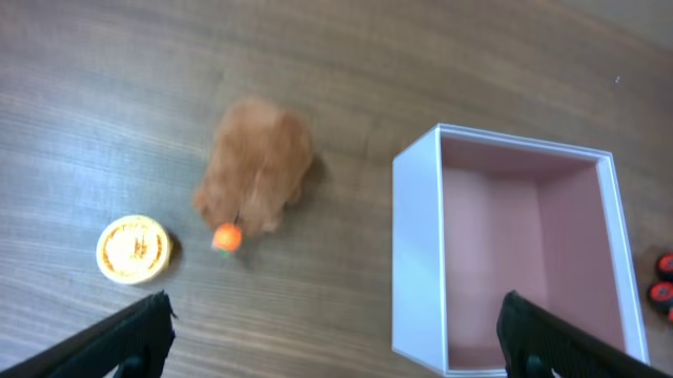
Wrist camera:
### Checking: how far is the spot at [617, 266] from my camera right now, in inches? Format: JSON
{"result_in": 11.8}

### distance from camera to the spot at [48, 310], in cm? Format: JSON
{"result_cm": 26.1}

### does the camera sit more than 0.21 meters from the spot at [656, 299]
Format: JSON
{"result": true}

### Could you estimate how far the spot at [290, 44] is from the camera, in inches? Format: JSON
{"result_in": 14.7}

